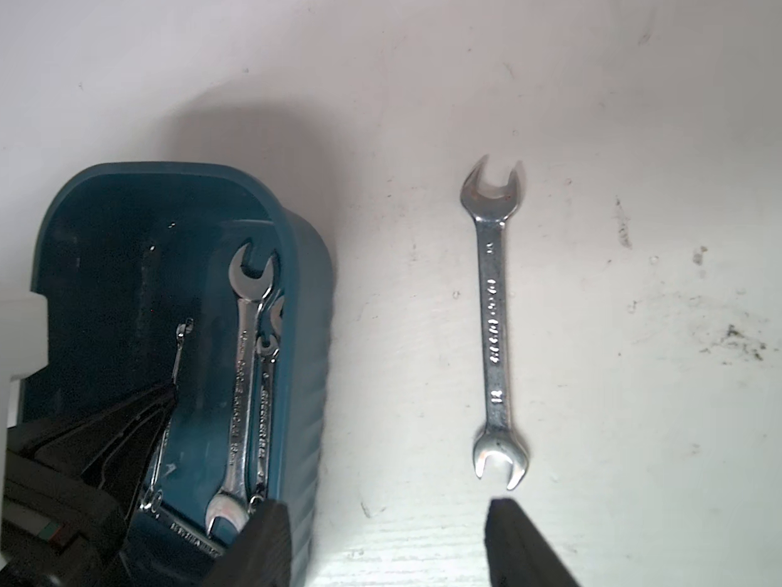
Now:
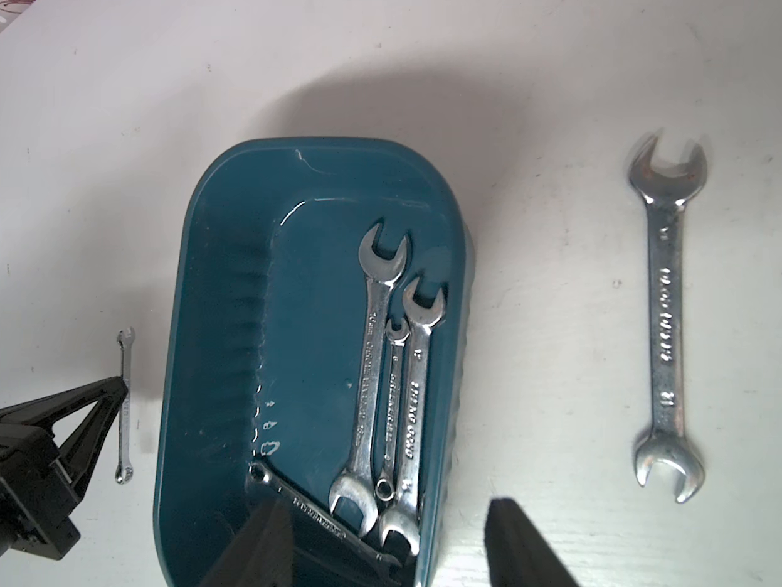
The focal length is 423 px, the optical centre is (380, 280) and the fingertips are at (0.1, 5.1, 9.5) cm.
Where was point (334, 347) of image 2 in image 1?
[208, 368]
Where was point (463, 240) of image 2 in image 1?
[297, 259]
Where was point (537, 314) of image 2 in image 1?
[391, 326]
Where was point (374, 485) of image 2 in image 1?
[248, 502]
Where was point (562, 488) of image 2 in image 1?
[417, 487]
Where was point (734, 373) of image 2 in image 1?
[549, 370]
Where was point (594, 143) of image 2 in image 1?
[434, 167]
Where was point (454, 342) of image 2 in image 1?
[292, 354]
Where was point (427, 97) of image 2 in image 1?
[289, 122]
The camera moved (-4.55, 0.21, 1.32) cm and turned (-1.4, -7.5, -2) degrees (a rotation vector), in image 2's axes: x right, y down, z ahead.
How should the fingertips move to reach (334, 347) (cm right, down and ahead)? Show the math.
Same point in image 1: (208, 368)
Lens distortion: small
Without the rotation = (208, 368) rotated by (1.4, 7.5, 2) degrees = (268, 349)
Disparity in x = 268 − 334 = -66 px
Pixels from centre = 268 − 380 = -112 px
Depth = (focal length × move right − pixels from centre × move ahead) ÷ disparity = (423 × (-4.55) − (-112) × 1.32) ÷ (-66) = (-1924.65 − (-147.84)) ÷ (-66) = -1776.81 ÷ (-66) = 26.9 cm
Right of the camera ≈ -2.9 cm
Down from the camera ≈ 4.0 cm
Offset = (right, down, depth) − fingertips = (-2.9, 4.0, 26.9) − (0.1, 5.1, 9.5) = (-3.0, -1.1, 17.4) cm
Would closing now pinch that exact spot? no
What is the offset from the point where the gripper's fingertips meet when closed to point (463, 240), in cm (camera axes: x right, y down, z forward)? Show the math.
Same point in image 1: (297, 259)
Lens distortion: small
Without the rotation = (297, 259) rotated by (1.4, 7.5, 2) degrees = (354, 247)
Disparity in x = 354 − 463 = -109 px
Pixels from centre = 354 − 380 = -26 px
Depth = (focal length × move right − pixels from centre × move ahead) ÷ disparity = (423 × (-4.55) − (-26) × 1.32) ÷ (-109) = (-1924.65 − (-34.32)) ÷ (-109) = -1890.33 ÷ (-109) = 17.3 cm
Right of the camera = (x − centre x) × depth ÷ focal length = (463 − 380) × 17.3 ÷ 423 = 3.4 cm
Down from the camera = (y − centre y) × depth ÷ focal length = (240 − 280) × 17.3 ÷ 423 = -1.6 cm
Offset = (right, down, depth) − fingertips = (3.4, -1.6, 17.3) − (0.1, 5.1, 9.5) = (3.3, -6.7, 7.8) cm
Would closing now pinch that exact spot? no
